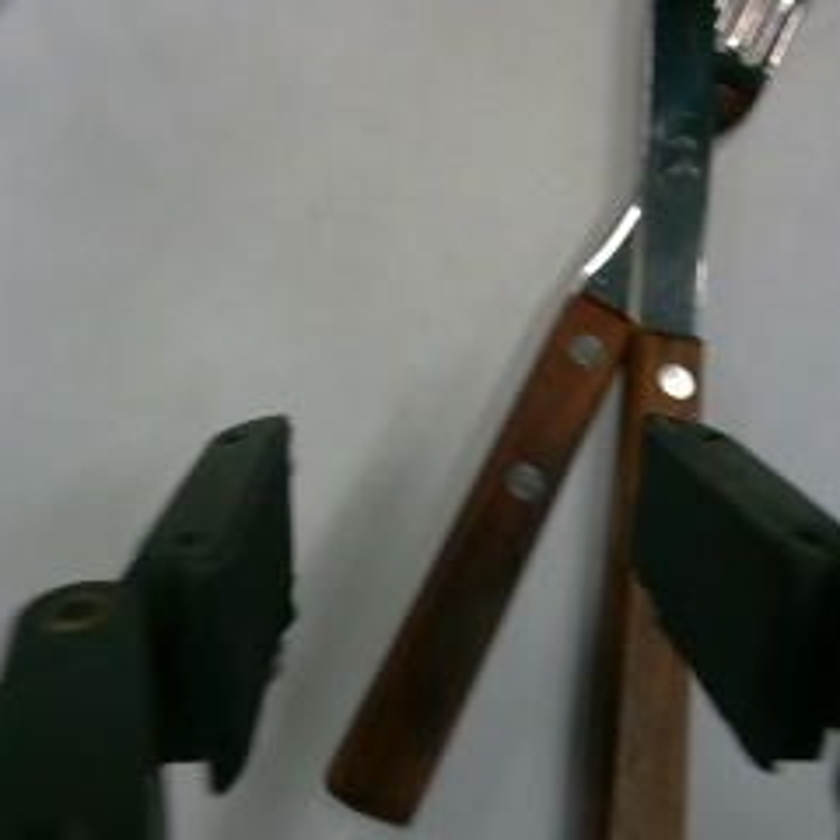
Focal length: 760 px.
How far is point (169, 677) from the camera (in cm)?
6.7
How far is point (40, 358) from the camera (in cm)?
14.1
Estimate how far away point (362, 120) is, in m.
0.15
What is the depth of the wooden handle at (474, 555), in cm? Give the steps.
Physical size ≈ 1.4 cm
Opposite edges: (444, 540), (516, 576)
Size in pixels = √((516 - 444)² + (576 - 540)²) = 80 px
Distance from the camera = focal length × physical size / size in pixels = 760 × 1.4 / 80 = 13.3 cm
